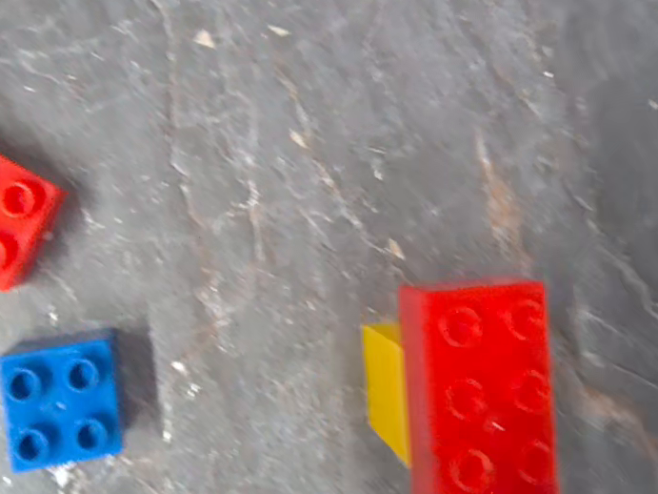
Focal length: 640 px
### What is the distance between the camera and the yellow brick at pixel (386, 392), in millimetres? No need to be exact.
193

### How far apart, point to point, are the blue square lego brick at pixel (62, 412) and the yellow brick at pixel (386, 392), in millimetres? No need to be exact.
95

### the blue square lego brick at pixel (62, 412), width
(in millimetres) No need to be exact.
32

